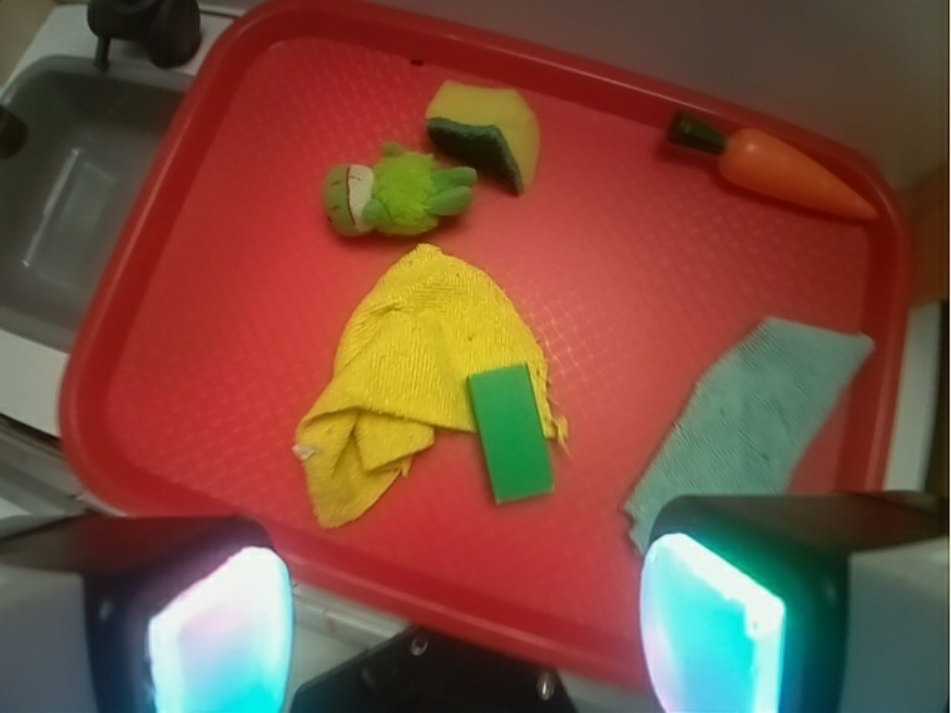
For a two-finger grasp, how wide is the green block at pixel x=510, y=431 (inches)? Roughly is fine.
roughly 1 in

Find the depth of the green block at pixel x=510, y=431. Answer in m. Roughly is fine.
roughly 0.23 m

